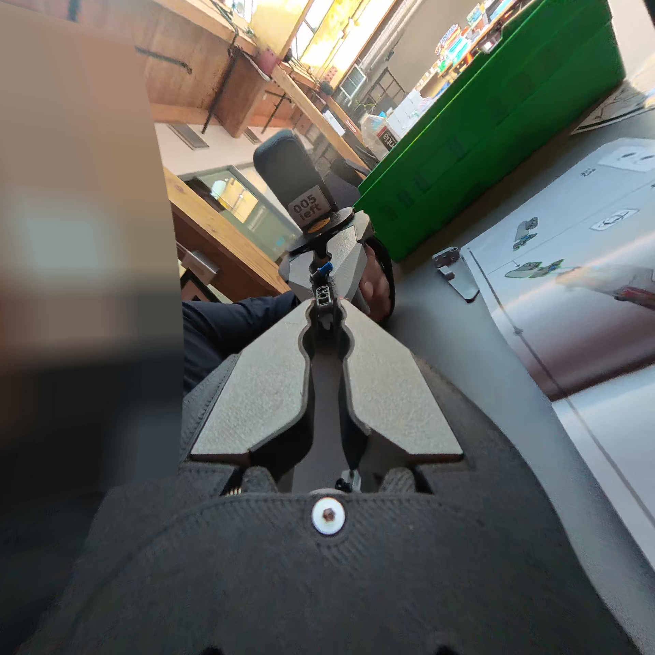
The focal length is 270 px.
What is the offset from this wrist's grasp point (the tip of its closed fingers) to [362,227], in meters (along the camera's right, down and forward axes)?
(0.028, -0.064, 0.063)

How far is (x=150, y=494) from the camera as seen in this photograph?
5.7cm

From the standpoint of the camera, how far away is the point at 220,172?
4.175 metres

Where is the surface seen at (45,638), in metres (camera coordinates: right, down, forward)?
(-0.041, 0.045, 0.040)

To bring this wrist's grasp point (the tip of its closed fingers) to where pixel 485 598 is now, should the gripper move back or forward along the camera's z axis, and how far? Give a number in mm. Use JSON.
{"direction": "back", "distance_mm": 112}

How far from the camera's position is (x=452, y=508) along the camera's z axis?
0.051m

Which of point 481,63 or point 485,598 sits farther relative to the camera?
point 481,63

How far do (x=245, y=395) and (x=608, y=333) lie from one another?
140 millimetres

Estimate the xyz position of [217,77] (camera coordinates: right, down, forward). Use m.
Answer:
(-1.637, -3.706, 4.075)

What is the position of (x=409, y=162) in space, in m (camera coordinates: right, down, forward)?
(0.093, -0.185, 0.309)

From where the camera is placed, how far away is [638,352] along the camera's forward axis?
105 mm

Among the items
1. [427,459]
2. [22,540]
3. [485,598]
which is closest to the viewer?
[485,598]

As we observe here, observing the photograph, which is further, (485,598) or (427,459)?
(427,459)

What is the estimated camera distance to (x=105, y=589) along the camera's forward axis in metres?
0.041

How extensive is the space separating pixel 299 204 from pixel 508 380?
8.97 inches

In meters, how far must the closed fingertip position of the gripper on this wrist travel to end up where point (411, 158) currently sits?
0.250

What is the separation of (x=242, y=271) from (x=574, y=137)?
942mm

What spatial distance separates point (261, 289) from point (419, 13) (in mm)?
6734

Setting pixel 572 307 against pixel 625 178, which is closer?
pixel 572 307

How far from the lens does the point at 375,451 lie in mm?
68

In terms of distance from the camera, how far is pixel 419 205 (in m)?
0.338

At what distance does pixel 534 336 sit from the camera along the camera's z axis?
0.127m

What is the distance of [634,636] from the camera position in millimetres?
73

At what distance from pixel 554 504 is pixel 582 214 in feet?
0.578

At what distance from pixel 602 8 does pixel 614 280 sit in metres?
0.290

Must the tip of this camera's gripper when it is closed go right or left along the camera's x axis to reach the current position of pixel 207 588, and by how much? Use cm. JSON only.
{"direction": "left", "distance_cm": 1.8}

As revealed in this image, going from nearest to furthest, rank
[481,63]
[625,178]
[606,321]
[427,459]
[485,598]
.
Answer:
[485,598]
[427,459]
[606,321]
[625,178]
[481,63]
